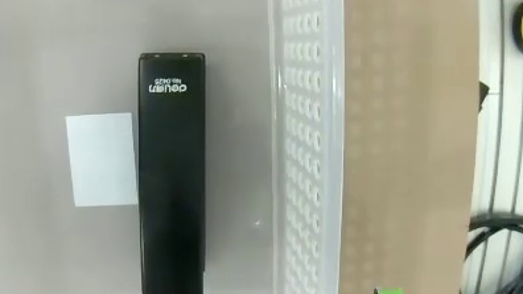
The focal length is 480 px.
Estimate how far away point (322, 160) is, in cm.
18.6
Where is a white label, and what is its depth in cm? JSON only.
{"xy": [101, 139], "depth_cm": 24.7}
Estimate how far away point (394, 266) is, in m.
0.28
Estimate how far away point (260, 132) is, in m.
0.25
